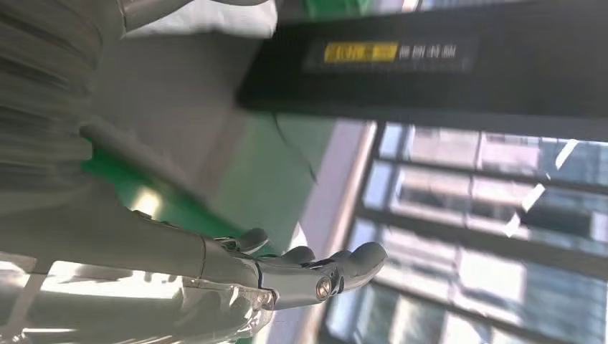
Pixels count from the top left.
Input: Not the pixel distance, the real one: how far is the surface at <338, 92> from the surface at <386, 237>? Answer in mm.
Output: 2610 mm
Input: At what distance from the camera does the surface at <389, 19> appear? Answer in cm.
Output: 38.2 cm
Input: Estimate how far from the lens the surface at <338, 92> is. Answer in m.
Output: 0.366 m
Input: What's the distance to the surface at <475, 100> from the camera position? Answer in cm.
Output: 29.6 cm
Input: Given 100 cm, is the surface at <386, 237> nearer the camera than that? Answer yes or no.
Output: no
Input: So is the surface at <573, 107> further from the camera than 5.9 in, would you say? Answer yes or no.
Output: yes
